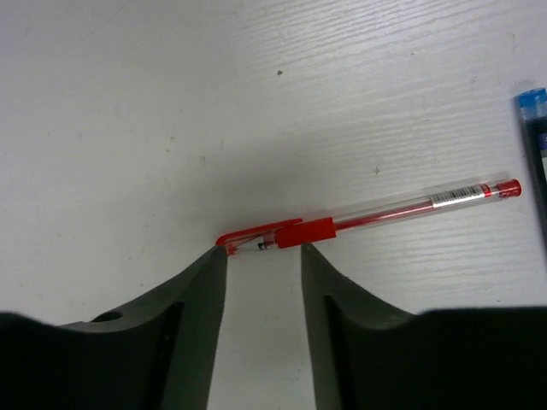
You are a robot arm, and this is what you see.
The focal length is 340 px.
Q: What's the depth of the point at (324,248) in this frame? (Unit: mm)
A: Roughly 177mm from the viewpoint.
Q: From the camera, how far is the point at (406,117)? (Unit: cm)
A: 15.2cm or so.
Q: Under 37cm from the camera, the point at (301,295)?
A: yes
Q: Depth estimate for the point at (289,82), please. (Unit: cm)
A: The point at (289,82) sits about 15.4cm away.
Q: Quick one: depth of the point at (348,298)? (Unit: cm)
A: Roughly 8.6cm.
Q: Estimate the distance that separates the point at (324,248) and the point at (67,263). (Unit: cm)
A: Roughly 15.4cm in a straight line.
